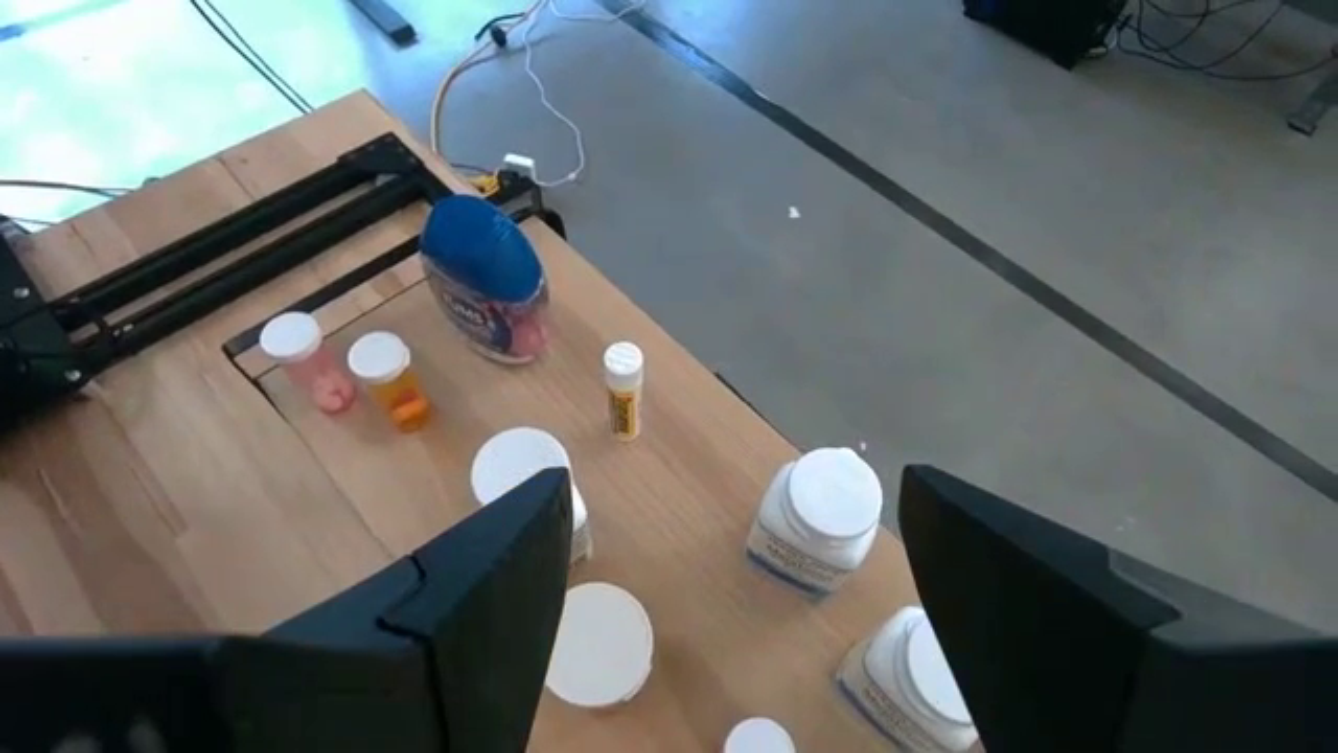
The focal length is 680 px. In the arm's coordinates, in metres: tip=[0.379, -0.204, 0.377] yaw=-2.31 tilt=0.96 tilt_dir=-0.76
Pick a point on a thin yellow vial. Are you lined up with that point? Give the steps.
Thin yellow vial: at (624, 392)
Spot straight below the gripper: (688, 710)
Offset right in the picture ≈ -0.033 m
Offset up in the picture ≈ 0.128 m
Picture right, in the arm's axes = (cos(yaw), sin(yaw)) = (cos(-2.31), sin(-2.31)) = (-0.674, -0.739)
Picture up, in the arm's axes = (-sin(yaw), cos(yaw)) = (0.739, -0.674)
Move = offset right × picture right + offset up × picture up = -0.033 × (-0.674, -0.739) + 0.128 × (0.739, -0.674) = (0.117, -0.062) m
New position = tip + move = (0.379, -0.204) + (0.117, -0.062) = (0.496, -0.266) m
Distance to move = √(0.117² + (-0.062)²) = 0.132 m
Lined up (within 0.02 m)? 0.132 ≥ 0.02, so no
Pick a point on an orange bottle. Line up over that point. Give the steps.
Orange bottle: at (387, 381)
Spot straight below the gripper: (688, 710)
Offset right in the picture ≈ -0.148 m
Offset up in the picture ≈ 0.136 m
Picture right, in the arm's axes = (cos(yaw), sin(yaw)) = (cos(-2.31), sin(-2.31)) = (-0.674, -0.739)
Picture up, in the arm's axes = (-sin(yaw), cos(yaw)) = (0.739, -0.674)
Move = offset right × picture right + offset up × picture up = -0.148 × (-0.674, -0.739) + 0.136 × (0.739, -0.674) = (0.200, 0.018) m
New position = tip + move = (0.379, -0.204) + (0.200, 0.018) = (0.579, -0.186) m
Distance to move = √(0.200² + 0.018²) = 0.201 m
Lined up already (within 0.02 m)? 0.201 ≥ 0.02, so no
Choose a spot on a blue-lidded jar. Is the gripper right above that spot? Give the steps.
Blue-lidded jar: at (486, 277)
Spot straight below the gripper: (688, 710)
Offset right in the picture ≈ -0.102 m
Offset up in the picture ≈ 0.177 m
Picture right, in the arm's axes = (cos(yaw), sin(yaw)) = (cos(-2.31), sin(-2.31)) = (-0.674, -0.739)
Picture up, in the arm's axes = (-sin(yaw), cos(yaw)) = (0.739, -0.674)
Move = offset right × picture right + offset up × picture up = -0.102 × (-0.674, -0.739) + 0.177 × (0.739, -0.674) = (0.200, -0.044) m
New position = tip + move = (0.379, -0.204) + (0.200, -0.044) = (0.579, -0.248) m
Distance to move = √(0.200² + (-0.044)²) = 0.205 m
Lined up (within 0.02 m)? 0.205 ≥ 0.02, so no
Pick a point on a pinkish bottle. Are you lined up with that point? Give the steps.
Pinkish bottle: at (304, 360)
Spot straight below the gripper: (688, 710)
Offset right in the picture ≈ -0.190 m
Offset up in the picture ≈ 0.145 m
Picture right, in the arm's axes = (cos(yaw), sin(yaw)) = (cos(-2.31), sin(-2.31)) = (-0.674, -0.739)
Picture up, in the arm's axes = (-sin(yaw), cos(yaw)) = (0.739, -0.674)
Move = offset right × picture right + offset up × picture up = -0.190 × (-0.674, -0.739) + 0.145 × (0.739, -0.674) = (0.235, 0.043) m
New position = tip + move = (0.379, -0.204) + (0.235, 0.043) = (0.614, -0.161) m
Distance to move = √(0.235² + 0.043²) = 0.239 m
Lined up (within 0.02 m)? 0.239 ≥ 0.02, so no
